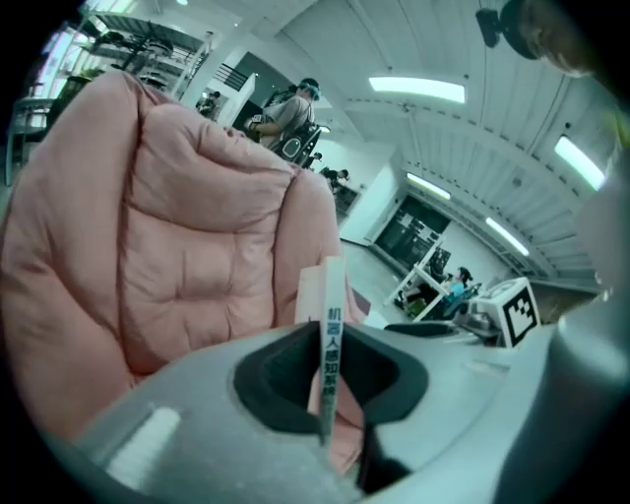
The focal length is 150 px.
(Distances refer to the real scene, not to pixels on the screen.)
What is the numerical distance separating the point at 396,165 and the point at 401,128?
3.695ft

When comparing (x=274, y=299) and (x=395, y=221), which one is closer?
(x=274, y=299)

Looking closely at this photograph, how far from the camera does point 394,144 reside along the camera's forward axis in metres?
2.840

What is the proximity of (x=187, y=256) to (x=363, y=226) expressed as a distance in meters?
4.206

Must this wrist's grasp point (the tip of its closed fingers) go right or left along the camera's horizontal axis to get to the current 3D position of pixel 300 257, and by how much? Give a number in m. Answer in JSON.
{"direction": "left", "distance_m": 0.057}

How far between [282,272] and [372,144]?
4.086 metres

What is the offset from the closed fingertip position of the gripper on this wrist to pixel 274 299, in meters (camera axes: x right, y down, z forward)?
(-0.130, 0.076, 0.261)

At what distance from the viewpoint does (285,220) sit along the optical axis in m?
0.375

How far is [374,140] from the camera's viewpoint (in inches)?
121.81

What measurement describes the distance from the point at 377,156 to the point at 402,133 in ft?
2.625

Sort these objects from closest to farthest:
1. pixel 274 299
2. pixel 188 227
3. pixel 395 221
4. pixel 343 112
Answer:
pixel 188 227 < pixel 274 299 < pixel 343 112 < pixel 395 221

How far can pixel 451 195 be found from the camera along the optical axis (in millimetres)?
2702

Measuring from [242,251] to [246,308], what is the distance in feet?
0.435

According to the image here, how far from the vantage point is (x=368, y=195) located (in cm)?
330.5

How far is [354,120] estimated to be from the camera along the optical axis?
268.5 centimetres

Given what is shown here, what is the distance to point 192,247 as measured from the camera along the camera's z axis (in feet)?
0.748

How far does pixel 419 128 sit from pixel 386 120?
2.311 ft

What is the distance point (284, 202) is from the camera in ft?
1.246

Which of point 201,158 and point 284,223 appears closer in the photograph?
point 201,158

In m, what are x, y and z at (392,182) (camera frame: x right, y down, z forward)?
(1.934, -1.840, 3.597)

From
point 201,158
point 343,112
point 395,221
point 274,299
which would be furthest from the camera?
point 395,221

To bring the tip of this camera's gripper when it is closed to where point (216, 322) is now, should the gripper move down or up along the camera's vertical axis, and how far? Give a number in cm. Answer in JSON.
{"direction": "down", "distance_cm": 10.0}

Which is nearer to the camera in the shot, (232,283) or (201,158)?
(201,158)

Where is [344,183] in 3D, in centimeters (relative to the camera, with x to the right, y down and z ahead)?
(57.4, -164.4, 344.2)

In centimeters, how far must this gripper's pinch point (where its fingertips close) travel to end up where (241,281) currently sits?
26.7

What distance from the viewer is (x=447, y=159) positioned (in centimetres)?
209.1

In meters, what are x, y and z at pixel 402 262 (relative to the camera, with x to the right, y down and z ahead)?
(2.664, 0.386, 4.514)
